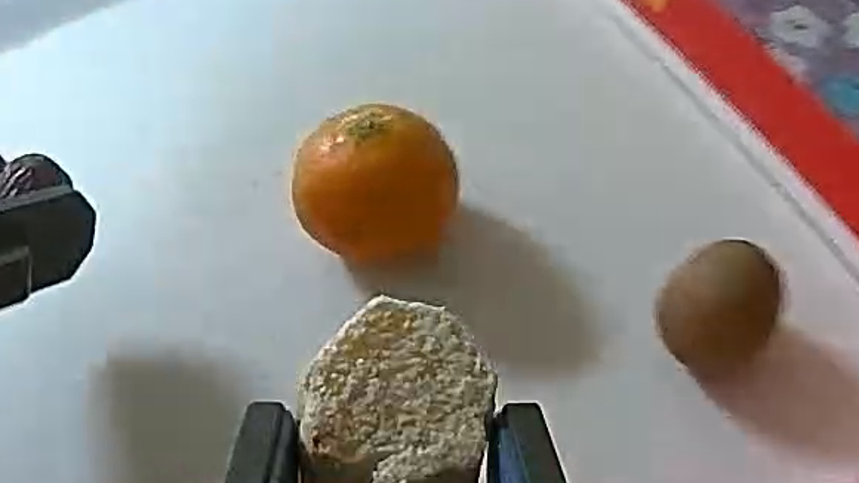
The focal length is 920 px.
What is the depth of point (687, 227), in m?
0.19
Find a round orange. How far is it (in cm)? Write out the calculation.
Pixel: (379, 169)
Edges: (292, 198), (456, 168)
Size in the image = √((456 − 292)² + (198 − 168)²) = 167 px
True size ≈ 3.3 cm
Depth = focal length × true size ÷ size in the image = 920 × 3.3 ÷ 167 = 18.2 cm
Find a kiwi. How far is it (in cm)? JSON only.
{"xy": [717, 310], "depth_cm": 15.9}
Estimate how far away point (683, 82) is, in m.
0.22
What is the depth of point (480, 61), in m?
0.23
